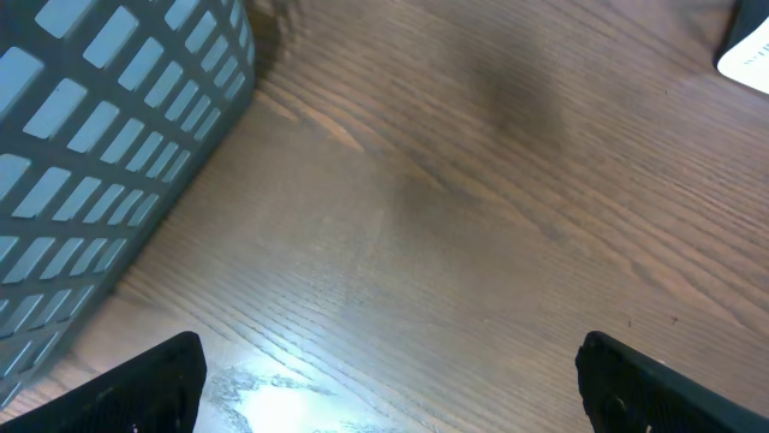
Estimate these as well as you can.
[request] Is it an upward or downward move in the gripper's image to point at the grey basket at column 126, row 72?
[A] down
[B] up
[reply] [B]
